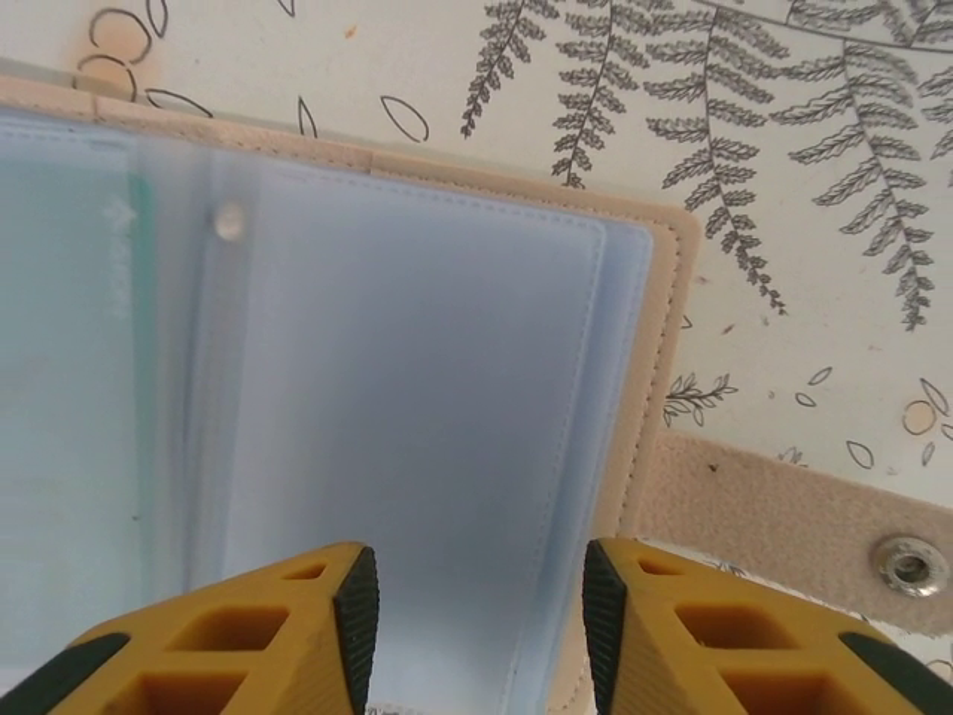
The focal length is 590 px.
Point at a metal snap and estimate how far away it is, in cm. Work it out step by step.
Position in the image: (912, 566)
Endpoints: (899, 590), (924, 541)
Size in the image = √((924 - 899)² + (590 - 541)²) = 55 px
Real size ≈ 1.2 cm
Depth = focal length × real size / size in the image = 590 × 1.2 / 55 = 12.9 cm
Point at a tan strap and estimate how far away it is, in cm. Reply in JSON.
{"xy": [798, 528], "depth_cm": 12.0}
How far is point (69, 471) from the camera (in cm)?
9.1
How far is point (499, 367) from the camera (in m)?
0.102
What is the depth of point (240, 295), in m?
0.093
